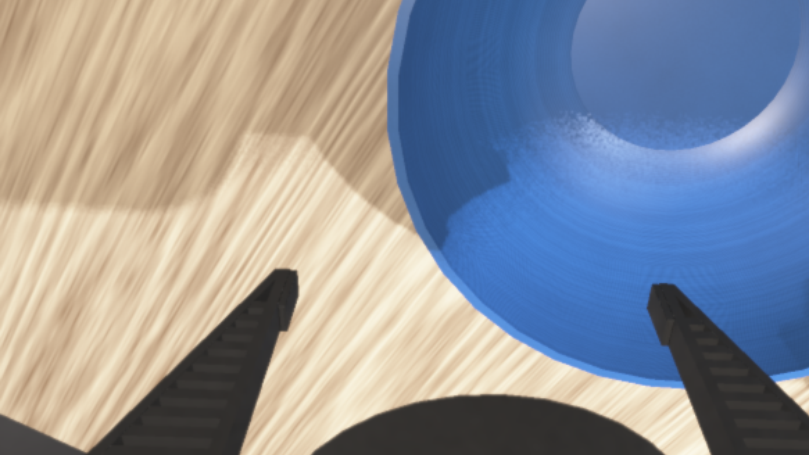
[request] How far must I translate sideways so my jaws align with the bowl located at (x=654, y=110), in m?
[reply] Maybe 0.064m to the right.
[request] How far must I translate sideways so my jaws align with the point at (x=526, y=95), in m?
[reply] Maybe 0.019m to the right.
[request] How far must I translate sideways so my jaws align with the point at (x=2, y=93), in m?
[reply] Maybe 0.172m to the left.
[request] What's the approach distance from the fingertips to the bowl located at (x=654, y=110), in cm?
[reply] Around 8.2cm to go.
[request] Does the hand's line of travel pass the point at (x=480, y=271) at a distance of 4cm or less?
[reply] Yes.
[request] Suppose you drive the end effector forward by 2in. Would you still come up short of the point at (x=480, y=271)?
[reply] No.
